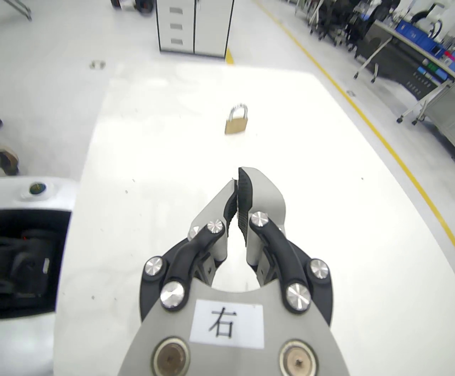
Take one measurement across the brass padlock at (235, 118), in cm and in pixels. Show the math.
Actual size ≈ 3.7 cm
Edge pixels: (228, 118), (247, 120)
Size in pixels = √((247 - 228)² + (120 - 118)²) = 19 px
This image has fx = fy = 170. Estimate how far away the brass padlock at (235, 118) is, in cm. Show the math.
Distance = focal length × actual size / size in pixels = 170 × 3.7 / 19 = 33.1 cm
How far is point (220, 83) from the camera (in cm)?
45.2
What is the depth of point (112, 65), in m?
1.635
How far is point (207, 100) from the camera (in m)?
0.401
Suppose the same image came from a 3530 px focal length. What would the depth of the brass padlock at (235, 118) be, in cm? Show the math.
Distance = focal length × actual size / size in pixels = 3530 × 3.7 / 19 = 687.4 cm
